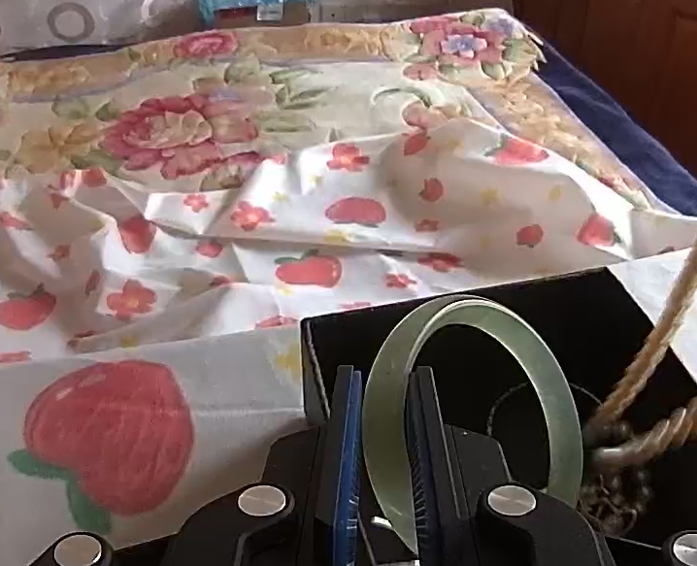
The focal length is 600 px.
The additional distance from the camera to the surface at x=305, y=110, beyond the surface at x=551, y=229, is 34.7cm.
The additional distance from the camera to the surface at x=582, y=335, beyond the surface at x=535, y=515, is 15.8cm.
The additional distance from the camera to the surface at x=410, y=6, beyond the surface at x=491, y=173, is 118.2cm.
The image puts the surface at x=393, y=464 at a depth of 12.2cm.
